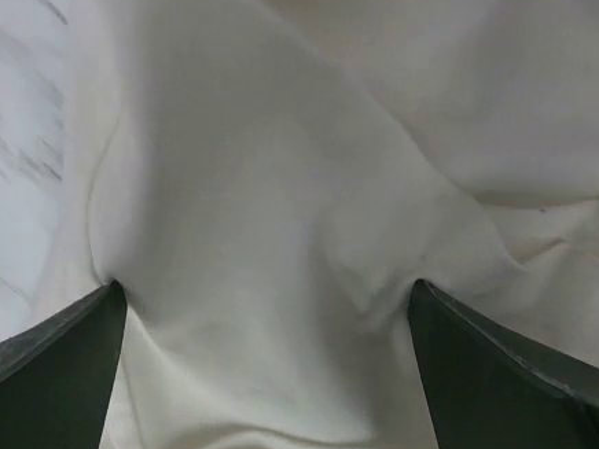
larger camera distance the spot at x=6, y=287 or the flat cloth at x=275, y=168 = spot at x=6, y=287
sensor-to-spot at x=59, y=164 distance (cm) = 16.7
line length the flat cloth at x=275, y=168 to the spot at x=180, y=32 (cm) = 4.4
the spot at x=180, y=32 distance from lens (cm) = 13.9
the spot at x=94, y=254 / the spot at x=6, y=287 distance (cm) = 5.0
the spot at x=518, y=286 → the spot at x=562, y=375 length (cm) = 6.0
